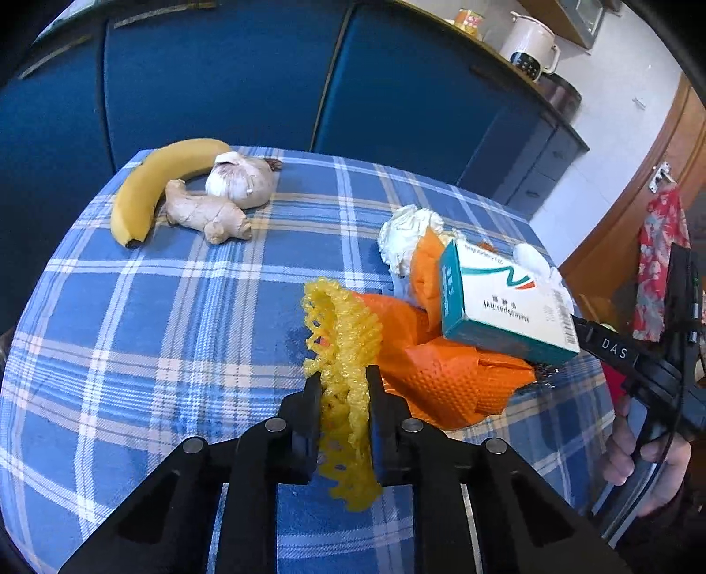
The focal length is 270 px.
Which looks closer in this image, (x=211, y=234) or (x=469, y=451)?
(x=469, y=451)

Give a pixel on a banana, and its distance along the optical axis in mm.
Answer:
[155,186], 156 mm

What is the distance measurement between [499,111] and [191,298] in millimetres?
798

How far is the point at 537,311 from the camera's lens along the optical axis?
0.383 feet

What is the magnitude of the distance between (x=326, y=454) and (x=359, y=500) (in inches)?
0.98

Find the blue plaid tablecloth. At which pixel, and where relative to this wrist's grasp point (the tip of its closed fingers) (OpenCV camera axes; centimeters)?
[177,309], offset (-9.6, -3.0, 0.3)

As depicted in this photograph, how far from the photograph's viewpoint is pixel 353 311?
118 millimetres

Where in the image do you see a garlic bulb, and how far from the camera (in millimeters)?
[241, 177], 171 millimeters

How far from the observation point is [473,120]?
0.52 metres

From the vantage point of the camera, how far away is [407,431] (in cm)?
7.6

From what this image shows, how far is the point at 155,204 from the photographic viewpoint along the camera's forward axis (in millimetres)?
161

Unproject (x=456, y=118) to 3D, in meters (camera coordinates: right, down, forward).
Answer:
(0.263, -0.435, 0.504)

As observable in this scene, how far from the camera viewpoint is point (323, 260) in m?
0.18

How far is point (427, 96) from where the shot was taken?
43.1 centimetres

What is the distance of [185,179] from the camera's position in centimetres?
18.9

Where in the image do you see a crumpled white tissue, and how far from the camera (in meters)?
(406, 234), 0.157 meters

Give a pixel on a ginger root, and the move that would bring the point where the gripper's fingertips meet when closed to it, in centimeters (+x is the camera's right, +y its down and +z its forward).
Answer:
(203, 214), offset (-9.5, -9.2, 2.6)

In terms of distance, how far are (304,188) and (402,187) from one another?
0.11m

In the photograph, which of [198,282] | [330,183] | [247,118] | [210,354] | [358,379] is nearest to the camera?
[358,379]

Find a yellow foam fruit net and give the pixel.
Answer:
(342,336)

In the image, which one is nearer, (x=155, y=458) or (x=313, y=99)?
(x=155, y=458)

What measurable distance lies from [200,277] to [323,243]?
8.7cm

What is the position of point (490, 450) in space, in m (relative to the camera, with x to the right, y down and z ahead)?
(0.042, 0.044, 0.063)
